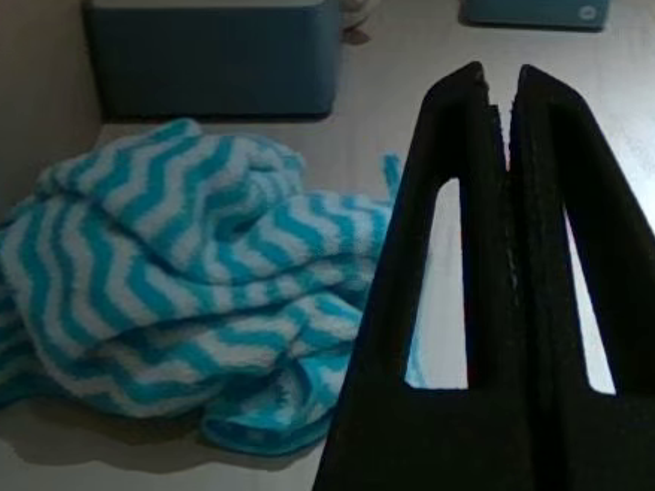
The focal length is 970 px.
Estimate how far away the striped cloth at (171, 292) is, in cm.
44.2
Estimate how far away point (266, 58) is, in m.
0.649
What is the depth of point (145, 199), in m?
0.437
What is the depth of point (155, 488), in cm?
43.3
